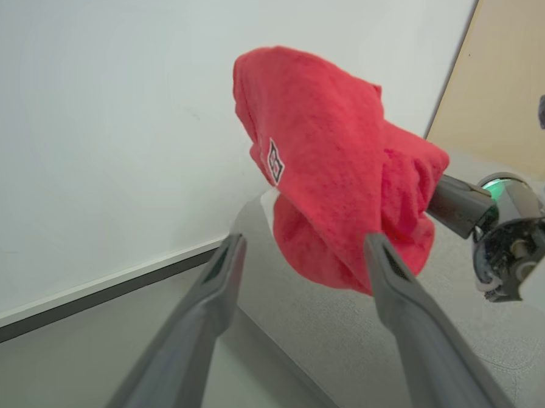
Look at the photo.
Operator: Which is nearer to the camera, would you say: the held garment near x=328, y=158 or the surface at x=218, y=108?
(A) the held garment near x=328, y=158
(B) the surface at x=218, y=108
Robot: (A) the held garment near x=328, y=158
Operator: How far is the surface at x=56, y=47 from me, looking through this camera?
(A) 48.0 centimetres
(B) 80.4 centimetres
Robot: (A) 48.0 centimetres
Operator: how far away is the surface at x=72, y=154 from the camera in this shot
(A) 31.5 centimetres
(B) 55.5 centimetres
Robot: (B) 55.5 centimetres
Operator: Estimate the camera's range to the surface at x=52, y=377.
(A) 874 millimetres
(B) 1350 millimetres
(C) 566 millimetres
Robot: (C) 566 millimetres
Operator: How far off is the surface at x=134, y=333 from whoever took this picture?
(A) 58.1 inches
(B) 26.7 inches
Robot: (B) 26.7 inches
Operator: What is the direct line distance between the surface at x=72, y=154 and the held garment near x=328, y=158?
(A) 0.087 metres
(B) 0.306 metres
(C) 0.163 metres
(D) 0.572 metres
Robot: (D) 0.572 metres
